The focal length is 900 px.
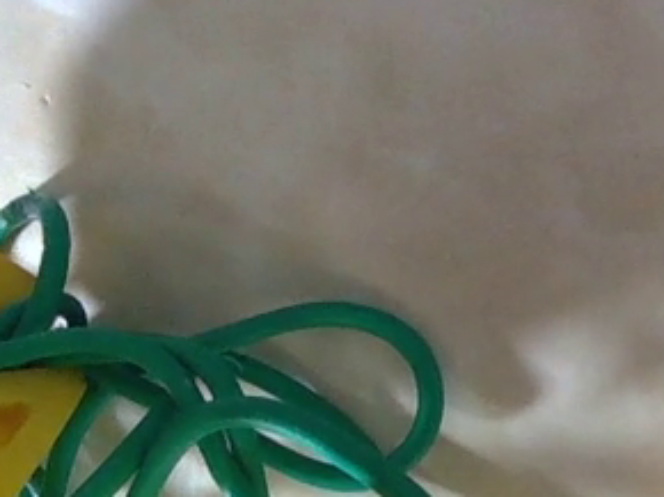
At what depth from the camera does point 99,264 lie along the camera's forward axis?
12.5 cm

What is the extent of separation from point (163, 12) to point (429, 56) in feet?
0.115

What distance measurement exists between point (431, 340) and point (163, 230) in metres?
0.038

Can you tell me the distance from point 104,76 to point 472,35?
0.162ft

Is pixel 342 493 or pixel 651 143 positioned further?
pixel 342 493

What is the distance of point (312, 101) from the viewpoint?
106 millimetres

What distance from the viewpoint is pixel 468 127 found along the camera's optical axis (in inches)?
3.87

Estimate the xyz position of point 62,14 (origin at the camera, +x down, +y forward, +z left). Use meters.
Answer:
(-0.030, 0.121, 0.034)

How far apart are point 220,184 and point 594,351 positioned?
0.050 m

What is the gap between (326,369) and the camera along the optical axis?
112 mm

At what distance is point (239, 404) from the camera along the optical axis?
0.345 ft

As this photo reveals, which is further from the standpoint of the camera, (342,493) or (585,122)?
(342,493)

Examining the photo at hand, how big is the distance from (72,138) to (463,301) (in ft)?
0.185

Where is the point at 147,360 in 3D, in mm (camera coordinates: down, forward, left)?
(13, 108, 21)

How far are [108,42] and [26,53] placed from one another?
0.044 feet

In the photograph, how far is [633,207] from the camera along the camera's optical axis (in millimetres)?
91

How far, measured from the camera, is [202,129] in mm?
114

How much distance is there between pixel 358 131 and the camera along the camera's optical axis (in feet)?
0.343

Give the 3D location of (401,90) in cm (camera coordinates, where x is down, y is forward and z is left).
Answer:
(-1.8, 10.1, -0.8)

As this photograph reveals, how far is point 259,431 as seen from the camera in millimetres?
115
